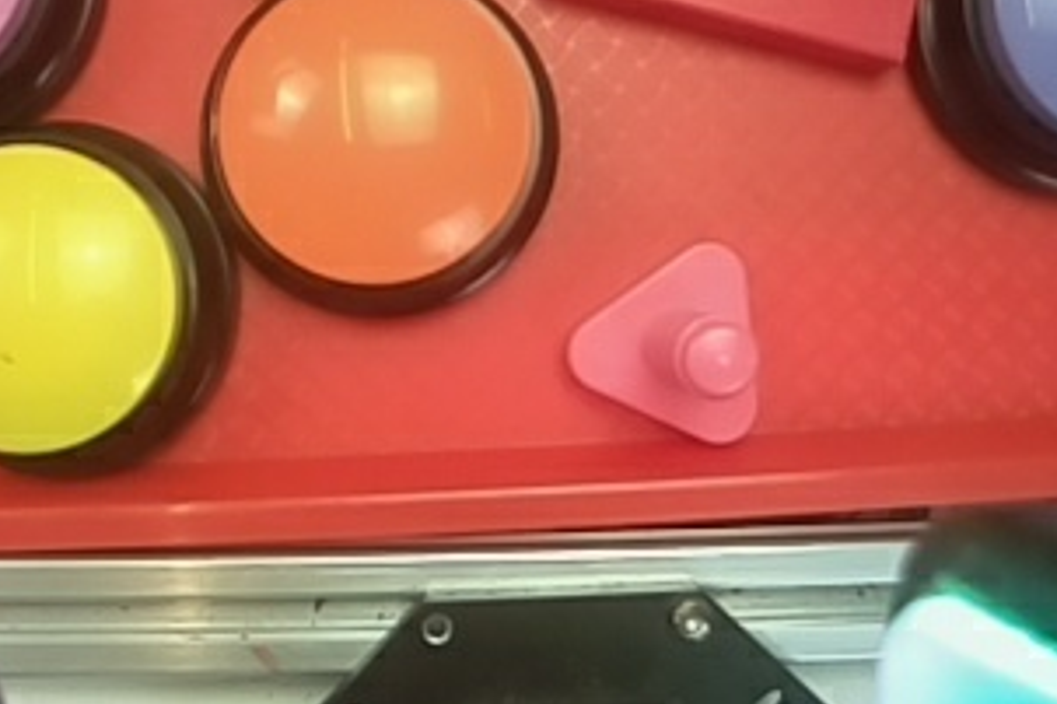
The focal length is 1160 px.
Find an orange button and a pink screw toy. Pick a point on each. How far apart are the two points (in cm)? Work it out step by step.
Orange button: at (386, 124), depth ≈ 26.5 cm
Pink screw toy: at (684, 344), depth ≈ 27.9 cm
Gap in the image plane ≈ 8.7 cm
Depth gap = 27.9 - 26.5 = 1.4 cm
Straight-line distance = sqrt(gap in the image plane^2 + depth gap^2) = sqrt(8.7^2 + 1.4^2) = 8.8 cm
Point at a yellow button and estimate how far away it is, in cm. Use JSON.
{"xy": [40, 302], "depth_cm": 26.7}
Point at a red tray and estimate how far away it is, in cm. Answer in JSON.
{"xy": [946, 422], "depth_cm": 29.7}
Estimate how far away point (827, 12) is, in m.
0.285
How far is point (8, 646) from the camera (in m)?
0.295
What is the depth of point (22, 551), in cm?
29.6
